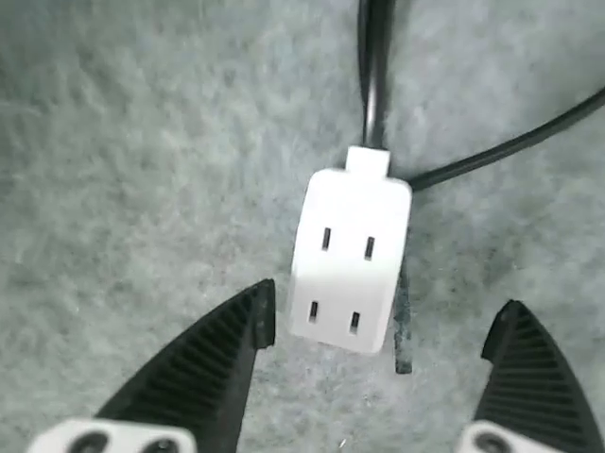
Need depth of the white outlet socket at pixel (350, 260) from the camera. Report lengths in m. 0.116
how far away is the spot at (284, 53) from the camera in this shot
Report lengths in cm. 11.6
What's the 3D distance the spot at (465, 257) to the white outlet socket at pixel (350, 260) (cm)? 4.6
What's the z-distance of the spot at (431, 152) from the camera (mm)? 127
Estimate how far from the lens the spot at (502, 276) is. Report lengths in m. 0.142
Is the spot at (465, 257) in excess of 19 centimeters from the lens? no
